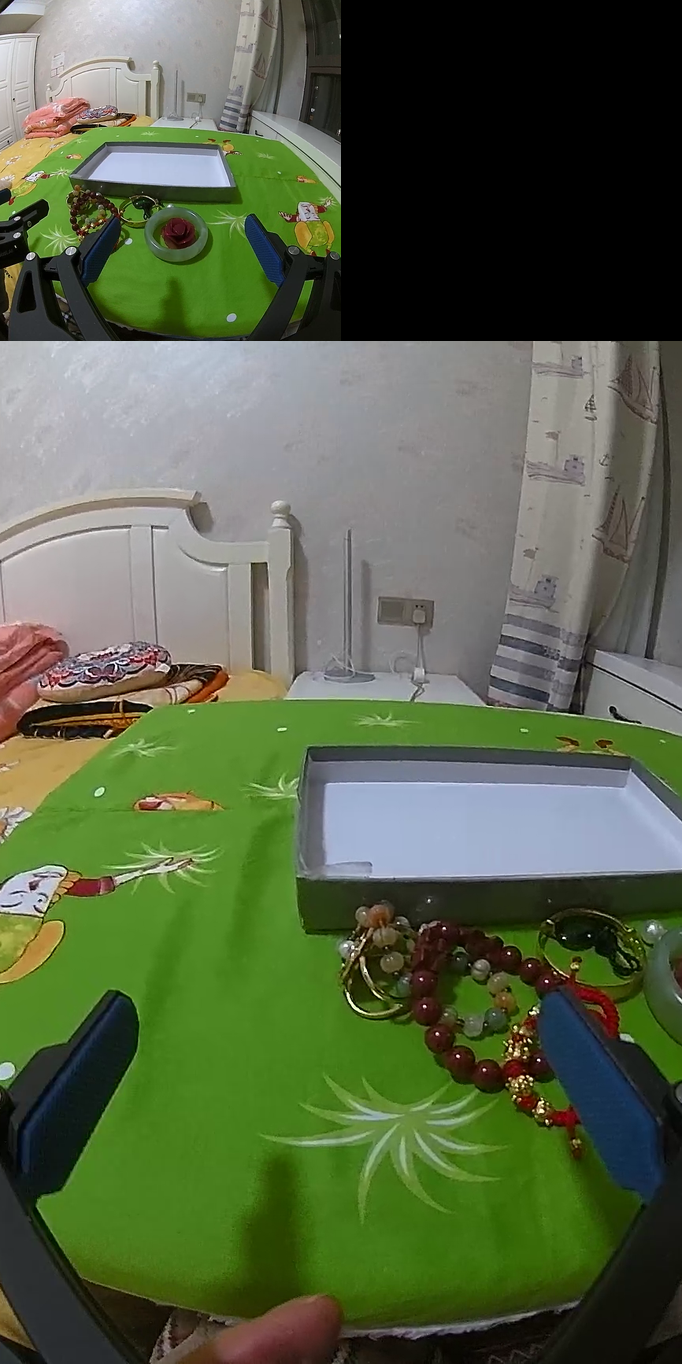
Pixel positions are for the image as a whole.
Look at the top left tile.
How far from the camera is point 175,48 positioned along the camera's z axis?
3.830 feet

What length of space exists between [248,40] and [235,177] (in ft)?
3.867

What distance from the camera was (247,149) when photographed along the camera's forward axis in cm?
43.3

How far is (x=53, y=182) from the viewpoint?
0.291m

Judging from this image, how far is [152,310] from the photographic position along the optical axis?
11.1 centimetres

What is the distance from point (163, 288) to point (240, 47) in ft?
4.575

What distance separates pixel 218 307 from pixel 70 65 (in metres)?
2.222

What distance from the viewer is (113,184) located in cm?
24.5

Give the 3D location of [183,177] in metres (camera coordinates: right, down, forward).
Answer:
(0.025, 0.013, 0.307)

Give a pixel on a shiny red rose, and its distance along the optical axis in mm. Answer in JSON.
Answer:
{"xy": [179, 231], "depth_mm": 176}

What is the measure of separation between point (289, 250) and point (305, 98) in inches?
47.49

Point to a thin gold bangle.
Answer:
[136,214]

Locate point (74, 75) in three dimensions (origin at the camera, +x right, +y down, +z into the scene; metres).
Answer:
(-1.098, -1.060, 1.355)

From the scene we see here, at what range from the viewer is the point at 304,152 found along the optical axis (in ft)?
1.234

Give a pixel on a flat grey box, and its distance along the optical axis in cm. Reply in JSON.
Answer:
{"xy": [154, 190], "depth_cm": 24.3}

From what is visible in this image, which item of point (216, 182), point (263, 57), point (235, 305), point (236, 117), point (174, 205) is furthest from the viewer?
point (236, 117)

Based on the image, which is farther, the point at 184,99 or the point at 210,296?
the point at 184,99

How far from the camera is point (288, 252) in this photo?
57 millimetres

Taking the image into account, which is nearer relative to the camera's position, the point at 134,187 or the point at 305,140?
the point at 134,187

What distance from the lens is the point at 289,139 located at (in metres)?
0.464
